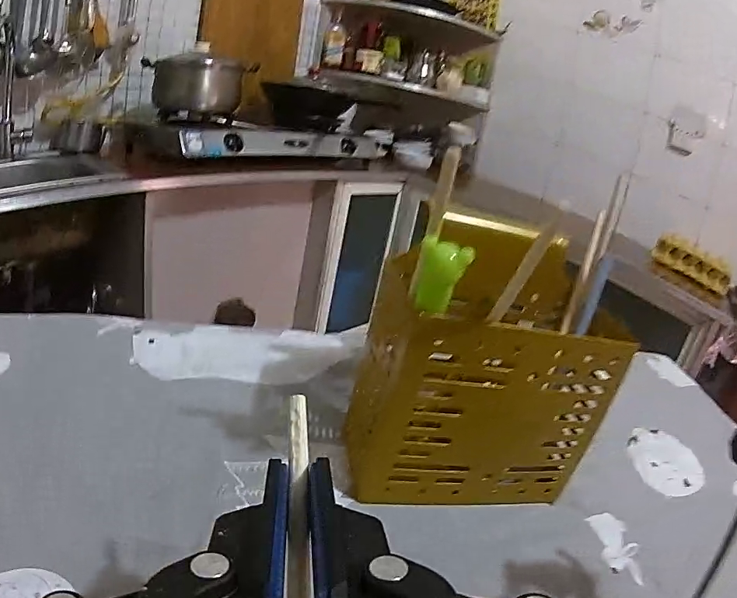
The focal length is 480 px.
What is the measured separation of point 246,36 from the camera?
150.4 centimetres

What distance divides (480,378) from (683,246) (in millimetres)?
1466

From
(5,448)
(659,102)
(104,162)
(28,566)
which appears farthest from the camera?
(659,102)

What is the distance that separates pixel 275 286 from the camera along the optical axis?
4.660 feet

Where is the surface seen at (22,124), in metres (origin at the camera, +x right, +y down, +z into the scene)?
(-0.926, -0.526, 1.018)

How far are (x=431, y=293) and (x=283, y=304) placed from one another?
51.14 inches

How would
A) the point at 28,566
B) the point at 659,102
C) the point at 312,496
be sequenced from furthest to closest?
the point at 659,102
the point at 28,566
the point at 312,496

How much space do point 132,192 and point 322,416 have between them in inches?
32.81

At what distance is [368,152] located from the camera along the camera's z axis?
1502 mm

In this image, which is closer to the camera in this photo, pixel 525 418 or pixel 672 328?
pixel 525 418

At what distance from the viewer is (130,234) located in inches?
39.42

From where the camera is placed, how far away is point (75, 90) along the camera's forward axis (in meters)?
1.122

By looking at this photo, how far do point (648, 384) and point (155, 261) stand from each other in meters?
1.000

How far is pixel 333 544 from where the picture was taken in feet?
0.265

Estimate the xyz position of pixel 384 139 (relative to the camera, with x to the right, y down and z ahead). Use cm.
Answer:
(8.1, -67.9, 197.3)

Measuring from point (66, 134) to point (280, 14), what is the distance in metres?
0.919

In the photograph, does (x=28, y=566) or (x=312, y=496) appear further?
(x=28, y=566)

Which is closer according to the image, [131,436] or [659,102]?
[131,436]

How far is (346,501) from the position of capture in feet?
0.891

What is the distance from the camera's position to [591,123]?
1.671 m

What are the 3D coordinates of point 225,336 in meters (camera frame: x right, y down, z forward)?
(-0.119, 0.030, 0.388)

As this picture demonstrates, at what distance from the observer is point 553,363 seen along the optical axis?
252mm

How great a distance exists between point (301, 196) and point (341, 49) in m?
0.863
